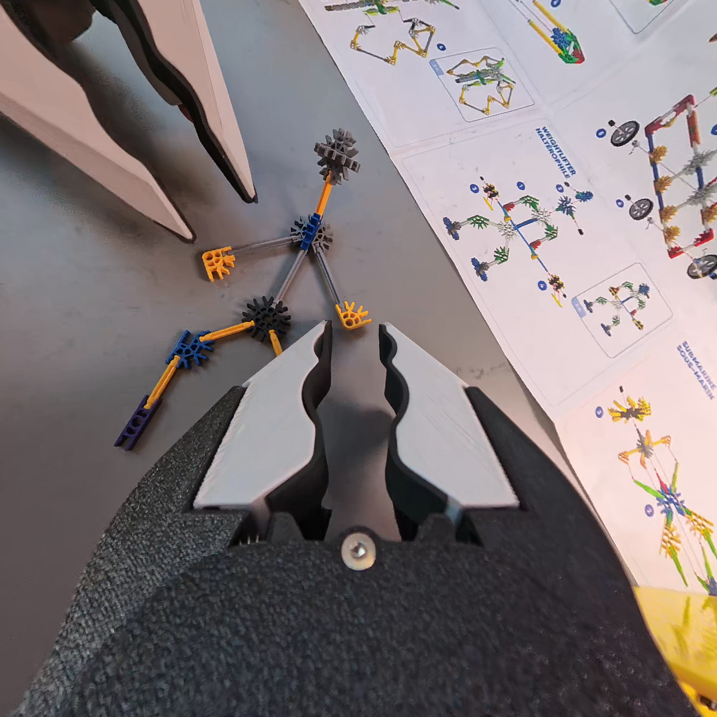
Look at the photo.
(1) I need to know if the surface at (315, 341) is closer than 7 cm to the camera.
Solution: nope
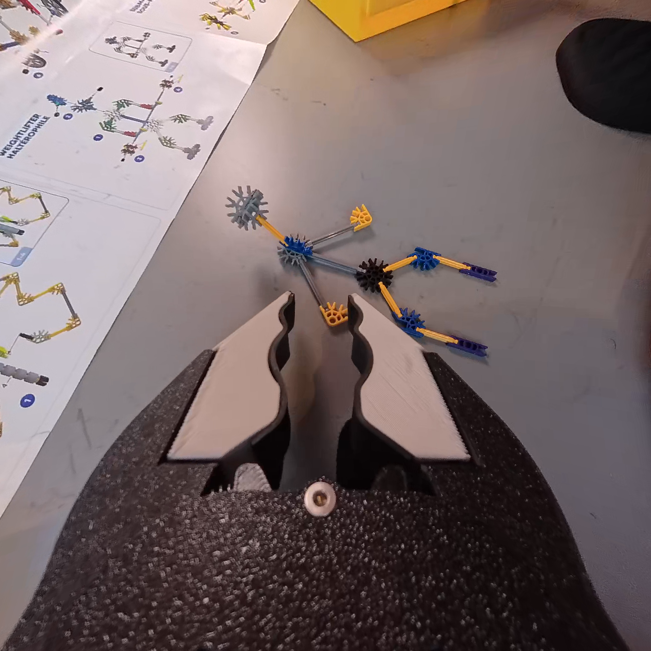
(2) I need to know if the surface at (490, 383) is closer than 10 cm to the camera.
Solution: nope
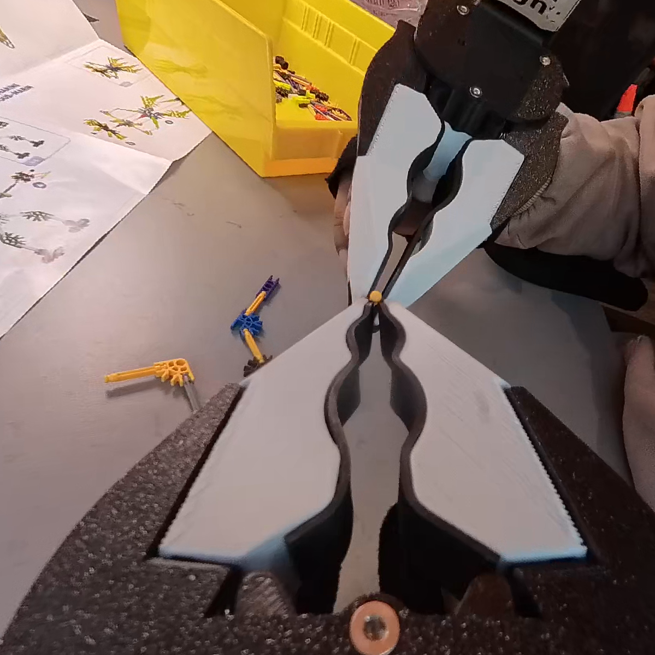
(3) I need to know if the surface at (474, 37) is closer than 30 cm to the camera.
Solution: yep
